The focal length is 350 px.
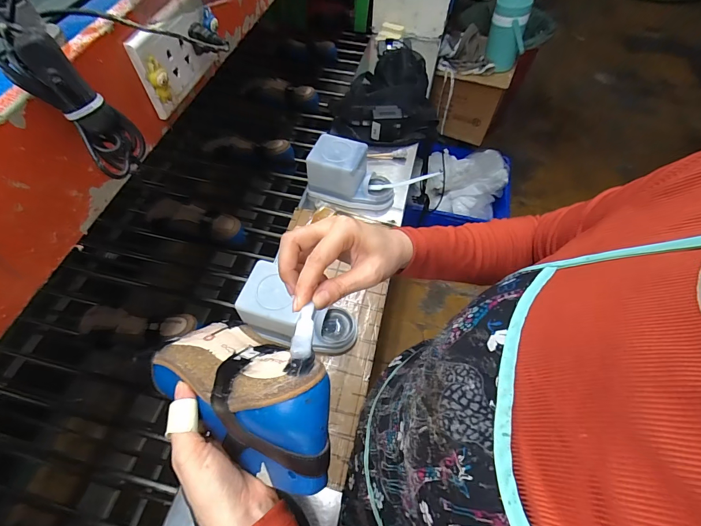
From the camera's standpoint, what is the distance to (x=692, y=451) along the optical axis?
123mm

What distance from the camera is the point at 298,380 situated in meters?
0.21

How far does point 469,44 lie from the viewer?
1336mm

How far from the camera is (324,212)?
2.406 ft

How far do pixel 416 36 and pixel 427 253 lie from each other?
3.986 feet

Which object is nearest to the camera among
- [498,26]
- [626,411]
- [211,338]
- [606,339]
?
[626,411]

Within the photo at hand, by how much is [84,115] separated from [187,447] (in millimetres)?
236

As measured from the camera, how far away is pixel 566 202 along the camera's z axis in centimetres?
206.7

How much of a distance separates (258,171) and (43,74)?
73.2cm

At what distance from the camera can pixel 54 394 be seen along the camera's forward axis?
920mm

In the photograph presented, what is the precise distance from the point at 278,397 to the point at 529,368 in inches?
5.79

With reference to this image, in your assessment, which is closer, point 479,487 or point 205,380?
point 479,487

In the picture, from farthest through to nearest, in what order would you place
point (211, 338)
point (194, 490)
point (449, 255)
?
point (449, 255), point (211, 338), point (194, 490)

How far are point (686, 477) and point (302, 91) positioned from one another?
1119 mm

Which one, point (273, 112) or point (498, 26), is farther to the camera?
point (498, 26)

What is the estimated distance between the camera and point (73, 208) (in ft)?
0.89

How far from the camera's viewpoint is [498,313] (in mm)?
238

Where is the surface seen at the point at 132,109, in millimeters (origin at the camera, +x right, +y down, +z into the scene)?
(-206, -144, 325)

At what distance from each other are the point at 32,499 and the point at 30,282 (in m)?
0.91

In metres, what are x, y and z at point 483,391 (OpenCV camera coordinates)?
(0.079, 0.077, 0.206)

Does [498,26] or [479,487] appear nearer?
[479,487]

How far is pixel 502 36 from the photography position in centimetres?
126.7

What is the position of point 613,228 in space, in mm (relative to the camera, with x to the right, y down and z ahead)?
(175, -22, 236)
